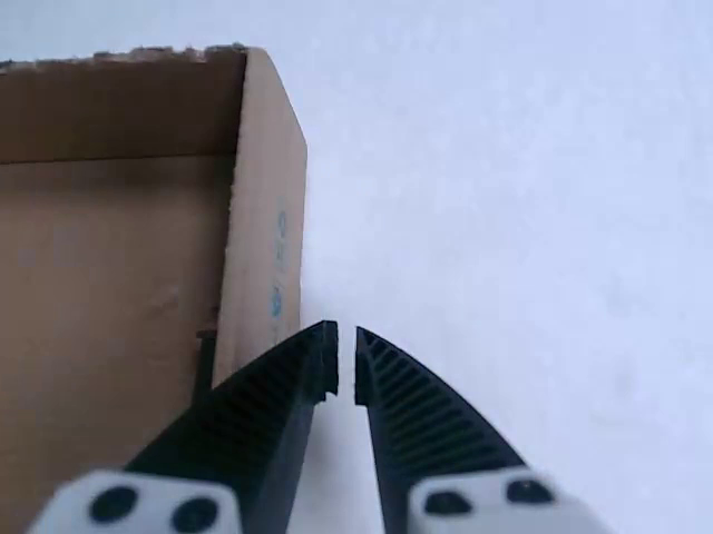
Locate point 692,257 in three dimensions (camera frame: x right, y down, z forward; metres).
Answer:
(0.095, -0.003, 0.147)

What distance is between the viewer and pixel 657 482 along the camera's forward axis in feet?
0.44

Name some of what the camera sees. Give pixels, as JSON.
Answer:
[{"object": "box wall", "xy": [262, 200]}]

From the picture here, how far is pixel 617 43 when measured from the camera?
0.17 metres

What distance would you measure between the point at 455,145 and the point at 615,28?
0.218 ft

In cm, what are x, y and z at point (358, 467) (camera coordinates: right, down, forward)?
(-0.2, 5.8, 14.5)

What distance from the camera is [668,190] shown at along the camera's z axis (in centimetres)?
15.2

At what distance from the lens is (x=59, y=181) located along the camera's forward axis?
17.5 cm

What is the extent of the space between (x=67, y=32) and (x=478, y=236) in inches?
7.04

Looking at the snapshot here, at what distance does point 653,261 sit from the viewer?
148 millimetres

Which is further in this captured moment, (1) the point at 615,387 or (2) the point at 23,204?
(2) the point at 23,204

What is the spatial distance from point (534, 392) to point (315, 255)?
7.8cm

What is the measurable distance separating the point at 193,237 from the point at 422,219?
0.247ft

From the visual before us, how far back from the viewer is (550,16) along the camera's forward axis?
0.562 feet

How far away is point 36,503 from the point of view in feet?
0.50

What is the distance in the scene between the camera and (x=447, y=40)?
0.17 metres

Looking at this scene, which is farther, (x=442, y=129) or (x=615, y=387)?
(x=442, y=129)
